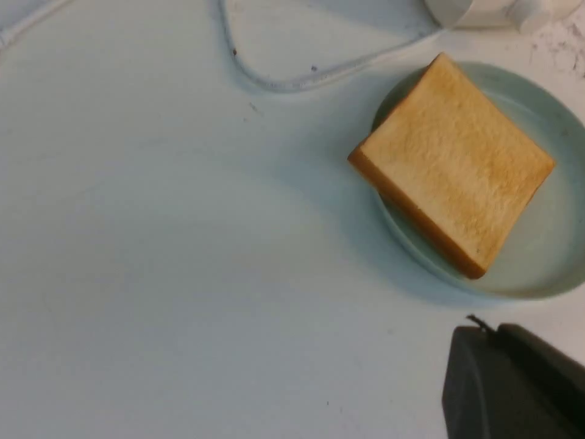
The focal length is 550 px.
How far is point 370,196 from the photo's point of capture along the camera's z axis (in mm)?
382

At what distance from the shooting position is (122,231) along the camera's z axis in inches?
13.14

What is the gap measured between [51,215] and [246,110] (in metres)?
0.150

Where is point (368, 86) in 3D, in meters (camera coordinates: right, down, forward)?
(0.059, -0.102, 0.427)

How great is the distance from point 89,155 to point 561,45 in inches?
16.04

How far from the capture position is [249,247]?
0.347 m

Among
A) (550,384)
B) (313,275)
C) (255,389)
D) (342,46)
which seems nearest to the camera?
(550,384)

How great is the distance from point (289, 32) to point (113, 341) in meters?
0.270

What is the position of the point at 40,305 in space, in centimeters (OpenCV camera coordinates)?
(-14.1, 4.8, 30.5)

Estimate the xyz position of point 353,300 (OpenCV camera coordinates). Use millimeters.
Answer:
(38, 51, 345)

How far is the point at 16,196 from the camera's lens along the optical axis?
1.085 ft

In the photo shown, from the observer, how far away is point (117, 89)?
378 millimetres

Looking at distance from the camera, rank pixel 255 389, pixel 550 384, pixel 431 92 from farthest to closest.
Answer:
pixel 431 92, pixel 255 389, pixel 550 384

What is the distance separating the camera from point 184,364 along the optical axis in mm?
306

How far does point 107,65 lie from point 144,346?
20.2 centimetres

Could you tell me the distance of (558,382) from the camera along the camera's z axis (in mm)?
95

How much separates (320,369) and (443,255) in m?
0.109

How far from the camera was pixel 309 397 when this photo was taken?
0.312m

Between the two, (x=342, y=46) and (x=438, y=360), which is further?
(x=342, y=46)

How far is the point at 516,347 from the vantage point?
10.5 centimetres

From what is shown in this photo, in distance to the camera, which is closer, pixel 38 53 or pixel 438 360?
pixel 438 360

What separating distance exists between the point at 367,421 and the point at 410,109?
20.3 centimetres

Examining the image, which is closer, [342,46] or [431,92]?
[431,92]
